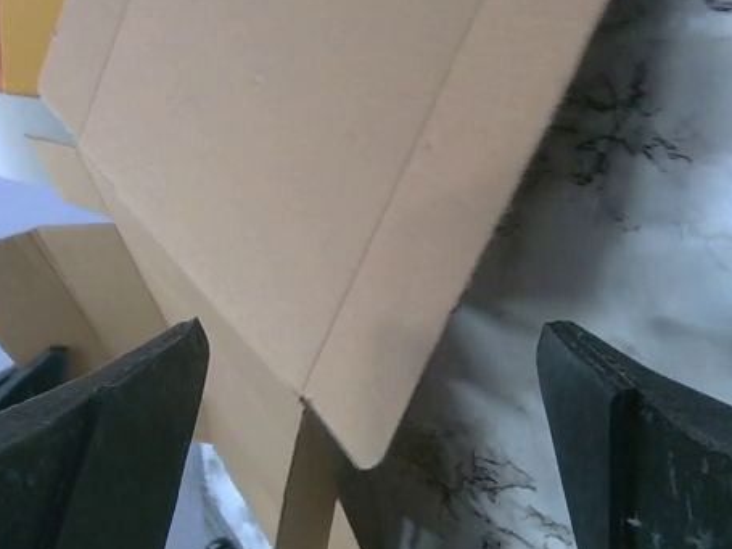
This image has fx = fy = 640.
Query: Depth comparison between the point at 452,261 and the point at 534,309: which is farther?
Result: The point at 534,309 is more distant.
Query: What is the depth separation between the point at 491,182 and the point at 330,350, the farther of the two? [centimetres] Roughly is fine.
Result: Roughly 4 cm farther from the camera.
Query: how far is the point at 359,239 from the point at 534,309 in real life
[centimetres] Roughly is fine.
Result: My estimate is 7 cm.
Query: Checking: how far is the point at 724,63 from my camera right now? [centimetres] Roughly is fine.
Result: Estimated at 14 cm.
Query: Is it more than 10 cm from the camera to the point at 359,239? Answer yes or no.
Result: yes
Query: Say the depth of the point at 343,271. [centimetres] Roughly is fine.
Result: It's roughly 19 cm from the lens.
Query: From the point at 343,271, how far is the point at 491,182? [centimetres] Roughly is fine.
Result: About 6 cm.
